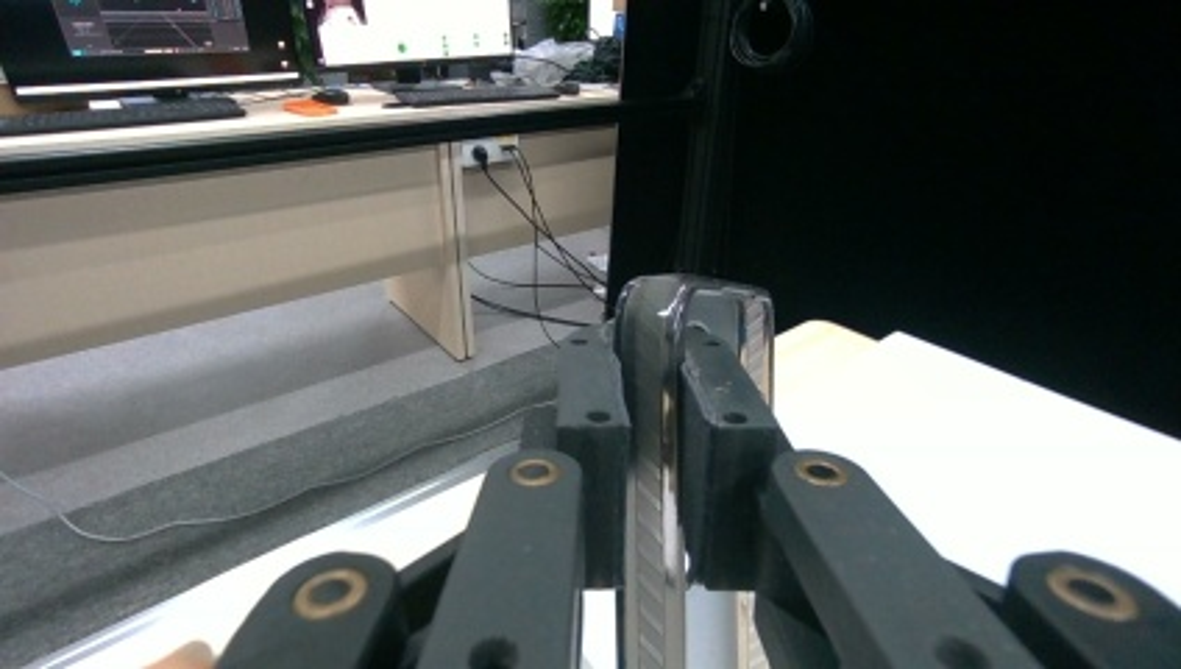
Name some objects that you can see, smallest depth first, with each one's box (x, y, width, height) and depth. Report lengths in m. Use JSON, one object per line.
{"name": "computer monitor", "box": [0, 0, 301, 100], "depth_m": 1.319}
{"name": "black keyboard", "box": [0, 98, 245, 39], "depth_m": 1.358}
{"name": "orange object", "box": [281, 98, 56, 19], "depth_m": 1.428}
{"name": "black computer mouse", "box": [312, 89, 39, 17], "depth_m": 1.486}
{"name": "black keyboard", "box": [393, 86, 167, 23], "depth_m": 1.591}
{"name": "white power strip", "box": [460, 134, 58, 33], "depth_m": 1.595}
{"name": "green plant", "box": [290, 0, 33, 86], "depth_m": 1.617}
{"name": "clear plastic bag", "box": [513, 39, 80, 47], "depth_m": 1.852}

